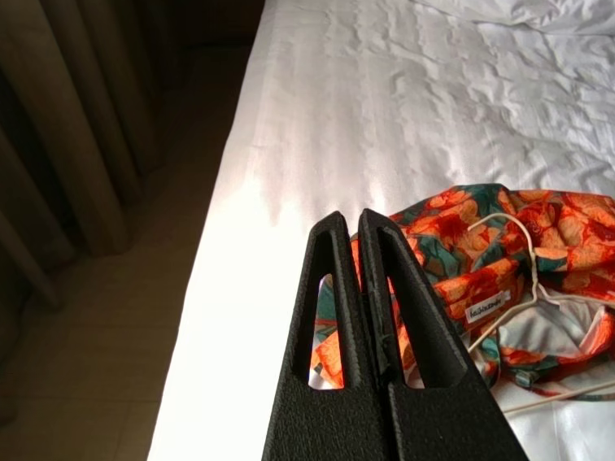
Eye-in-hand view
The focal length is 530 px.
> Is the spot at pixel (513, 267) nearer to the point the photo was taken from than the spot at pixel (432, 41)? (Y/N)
Y
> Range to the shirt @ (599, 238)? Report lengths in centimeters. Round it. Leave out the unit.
61
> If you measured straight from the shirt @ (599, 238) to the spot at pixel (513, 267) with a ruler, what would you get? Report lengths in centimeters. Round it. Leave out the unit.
12
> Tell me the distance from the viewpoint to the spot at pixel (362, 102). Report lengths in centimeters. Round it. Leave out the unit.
95
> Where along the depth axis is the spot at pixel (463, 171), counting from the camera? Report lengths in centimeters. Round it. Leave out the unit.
81
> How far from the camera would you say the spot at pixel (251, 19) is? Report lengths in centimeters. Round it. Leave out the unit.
223
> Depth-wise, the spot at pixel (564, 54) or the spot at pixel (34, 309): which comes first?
spot at pixel (564, 54)
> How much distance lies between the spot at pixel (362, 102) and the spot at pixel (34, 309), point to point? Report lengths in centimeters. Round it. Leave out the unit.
94
